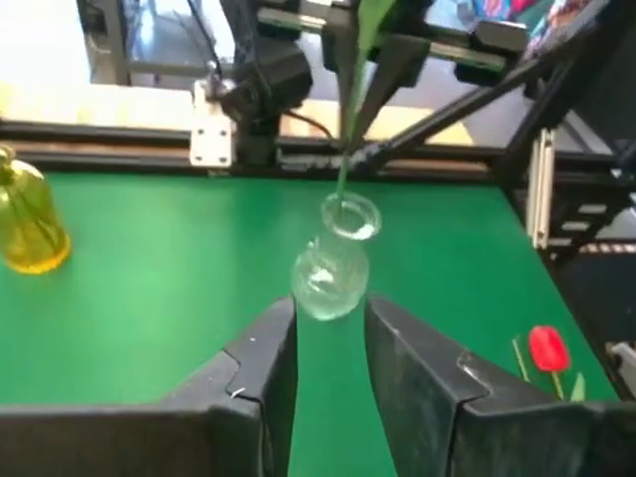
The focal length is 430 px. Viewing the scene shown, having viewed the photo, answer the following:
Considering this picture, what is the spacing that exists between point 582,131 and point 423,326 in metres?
2.843

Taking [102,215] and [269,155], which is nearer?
[102,215]

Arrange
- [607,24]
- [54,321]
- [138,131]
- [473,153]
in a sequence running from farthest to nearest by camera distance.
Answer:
1. [473,153]
2. [138,131]
3. [607,24]
4. [54,321]

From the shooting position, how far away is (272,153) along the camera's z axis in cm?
54.2

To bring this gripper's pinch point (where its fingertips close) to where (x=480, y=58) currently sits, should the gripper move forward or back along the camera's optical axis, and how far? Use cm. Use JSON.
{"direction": "forward", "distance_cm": 19.6}

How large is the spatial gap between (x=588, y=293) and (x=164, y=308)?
1803mm

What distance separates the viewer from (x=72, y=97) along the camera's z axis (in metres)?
0.594

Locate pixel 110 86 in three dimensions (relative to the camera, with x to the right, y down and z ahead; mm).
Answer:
(-311, -227, 624)

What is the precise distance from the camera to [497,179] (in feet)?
2.092

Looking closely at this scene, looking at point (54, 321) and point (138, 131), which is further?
point (138, 131)

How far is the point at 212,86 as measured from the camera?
2.057ft

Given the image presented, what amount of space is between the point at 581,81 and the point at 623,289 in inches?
63.84

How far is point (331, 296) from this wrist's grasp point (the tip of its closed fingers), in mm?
305

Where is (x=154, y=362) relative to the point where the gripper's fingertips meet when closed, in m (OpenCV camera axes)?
(-0.153, 0.093, 0.271)

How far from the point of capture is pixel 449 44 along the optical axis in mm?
297

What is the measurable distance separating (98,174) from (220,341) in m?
0.270

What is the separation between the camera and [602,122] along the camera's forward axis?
95.51 inches

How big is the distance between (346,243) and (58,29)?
8.320ft

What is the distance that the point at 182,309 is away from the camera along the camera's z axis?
419 mm

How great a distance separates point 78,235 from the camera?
1.472 ft

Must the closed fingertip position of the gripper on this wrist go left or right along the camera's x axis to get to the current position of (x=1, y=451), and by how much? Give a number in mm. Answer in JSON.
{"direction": "left", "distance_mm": 30}

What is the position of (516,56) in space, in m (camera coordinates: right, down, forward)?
(0.134, -0.123, 0.299)

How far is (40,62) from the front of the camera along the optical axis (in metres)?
1.971

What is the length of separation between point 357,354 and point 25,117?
1.723 ft

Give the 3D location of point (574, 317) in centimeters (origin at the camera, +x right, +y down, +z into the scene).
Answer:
(29.7, 9.2, 51.3)

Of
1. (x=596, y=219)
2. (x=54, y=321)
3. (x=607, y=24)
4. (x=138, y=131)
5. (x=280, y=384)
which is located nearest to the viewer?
(x=280, y=384)

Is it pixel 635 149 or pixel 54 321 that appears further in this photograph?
pixel 635 149
